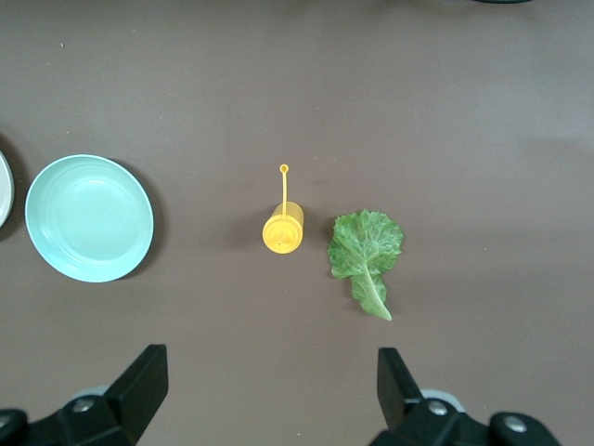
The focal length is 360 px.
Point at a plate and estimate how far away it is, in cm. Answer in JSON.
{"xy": [89, 220], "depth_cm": 56.7}
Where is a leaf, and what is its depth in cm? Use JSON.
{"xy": [364, 250], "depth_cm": 55.0}
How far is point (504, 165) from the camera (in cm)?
54.2
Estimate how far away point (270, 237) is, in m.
0.418
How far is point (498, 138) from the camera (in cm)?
53.6
